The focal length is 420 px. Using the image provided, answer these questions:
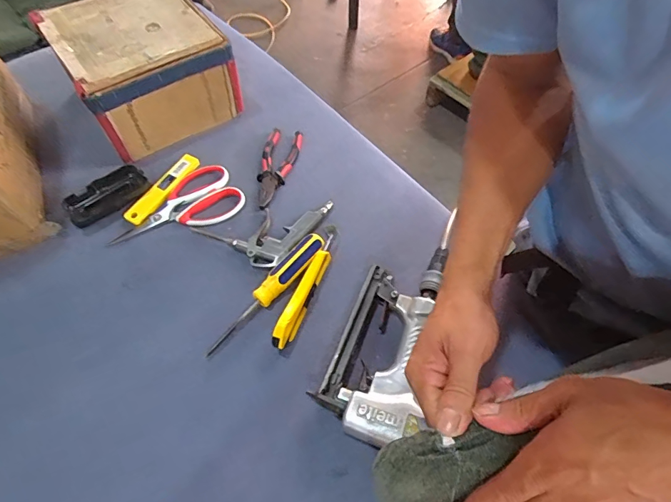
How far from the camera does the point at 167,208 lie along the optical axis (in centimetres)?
58.8

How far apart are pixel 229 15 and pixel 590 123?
89.21 inches

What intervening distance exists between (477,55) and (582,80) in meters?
1.701

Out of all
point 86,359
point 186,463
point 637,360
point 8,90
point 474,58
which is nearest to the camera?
point 637,360

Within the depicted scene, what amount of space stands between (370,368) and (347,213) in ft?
0.733

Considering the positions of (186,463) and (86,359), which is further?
(86,359)

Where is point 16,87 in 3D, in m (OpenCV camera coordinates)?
(-0.489, -0.251, 0.645)

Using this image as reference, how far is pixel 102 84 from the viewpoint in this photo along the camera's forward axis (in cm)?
54.2

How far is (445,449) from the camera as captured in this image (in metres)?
0.276

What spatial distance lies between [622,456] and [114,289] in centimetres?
54.1

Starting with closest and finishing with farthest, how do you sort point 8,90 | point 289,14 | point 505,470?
point 505,470, point 8,90, point 289,14

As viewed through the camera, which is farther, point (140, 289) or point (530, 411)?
point (140, 289)

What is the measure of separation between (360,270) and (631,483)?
35.6 cm

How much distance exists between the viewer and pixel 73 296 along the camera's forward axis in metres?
0.526

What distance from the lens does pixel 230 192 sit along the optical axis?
0.607 meters

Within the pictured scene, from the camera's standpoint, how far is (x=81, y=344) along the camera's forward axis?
499mm

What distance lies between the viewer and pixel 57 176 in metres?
0.622

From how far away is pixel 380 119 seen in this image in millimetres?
1766

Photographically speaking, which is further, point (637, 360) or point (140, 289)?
point (140, 289)

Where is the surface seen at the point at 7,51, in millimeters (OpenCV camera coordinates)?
(-1231, -749, 1580)

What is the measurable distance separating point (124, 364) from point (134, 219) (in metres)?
0.199

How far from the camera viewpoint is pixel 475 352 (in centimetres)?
29.0

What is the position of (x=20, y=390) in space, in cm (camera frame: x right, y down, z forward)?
(-35.1, 15.5, 46.9)
